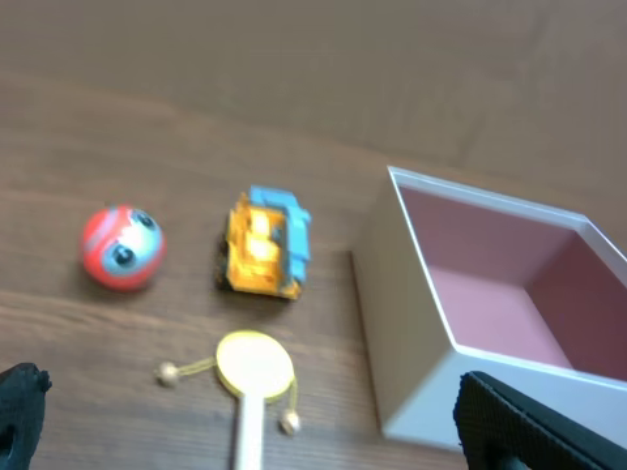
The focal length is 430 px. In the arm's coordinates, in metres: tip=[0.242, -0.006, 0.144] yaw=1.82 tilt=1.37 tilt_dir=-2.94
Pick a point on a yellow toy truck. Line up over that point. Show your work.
Yellow toy truck: at (264, 256)
Where the gripper would land: below the picture
Offset right in the picture ≈ 0.033 m
Offset up in the picture ≈ 0.172 m
Picture right, in the arm's axes = (cos(yaw), sin(yaw)) = (cos(1.82), sin(1.82)) = (-0.247, 0.969)
Picture up, in the arm's axes = (-sin(yaw), cos(yaw)) = (-0.969, -0.247)
Move = offset right × picture right + offset up × picture up = 0.033 × (-0.247, 0.969) + 0.172 × (-0.969, -0.247) = (-0.175, -0.011) m
Target = tip + move = (0.242, -0.006) + (-0.175, -0.011) = (0.067, -0.017) m
Distance to move = √((-0.175)² + (-0.011)²) = 0.175 m
Already lined up (within 0.02 m)? 0.175 ≥ 0.02, so no
